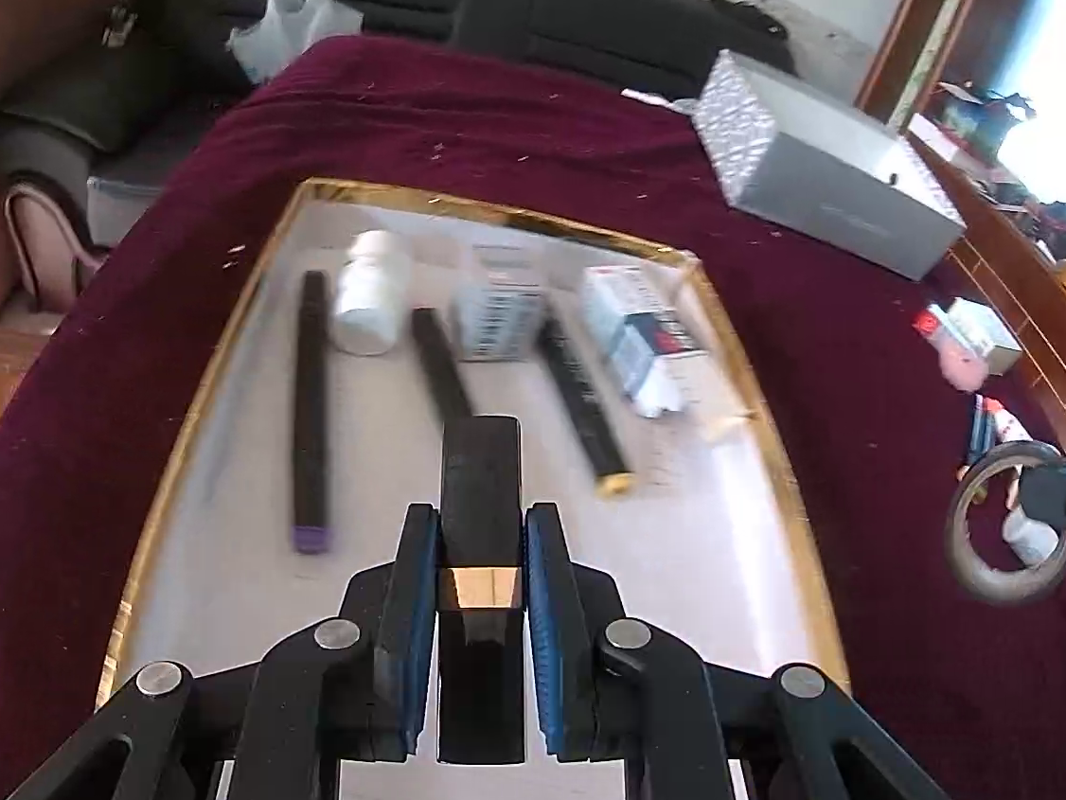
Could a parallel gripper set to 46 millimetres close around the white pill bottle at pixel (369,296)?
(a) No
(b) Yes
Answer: (b) Yes
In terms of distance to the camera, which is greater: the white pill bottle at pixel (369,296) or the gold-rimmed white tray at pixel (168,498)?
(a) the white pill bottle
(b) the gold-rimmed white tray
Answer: (a) the white pill bottle
